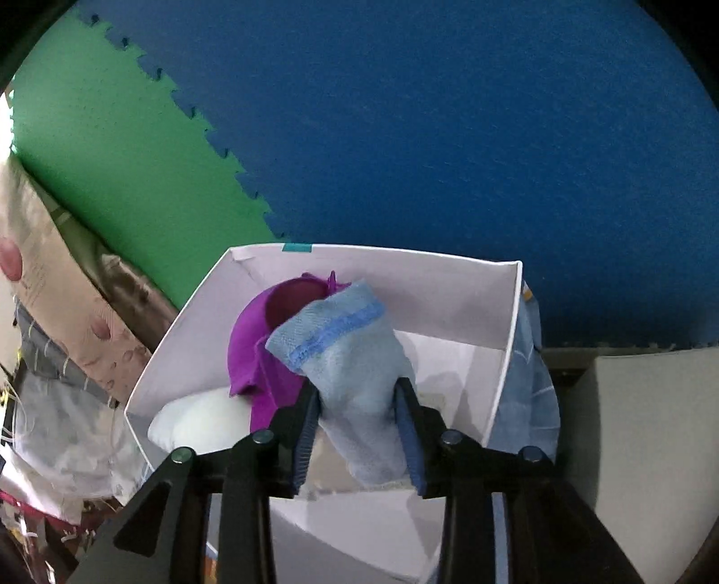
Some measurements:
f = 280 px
In this photo, does point (433, 527) lie less than 0.08 meters from the point the shot was taken from? Yes or no? -> no
Give the depth of the white box located at (449, 279) relative to the camera. Tell me briefly. -> It's 0.186 meters away.
Tell me whether point (544, 297) is closer to the camera than point (330, 455). Yes or no? -> no
From where the camera sits, does point (399, 414) lie nearer than point (135, 348)? Yes or no? -> yes
Would you say point (329, 366) lies more than 0.2 meters from where the camera is? Yes or no? -> no
the depth at point (477, 88)? Tell me briefly. -> Point (477, 88) sits about 0.152 meters away.
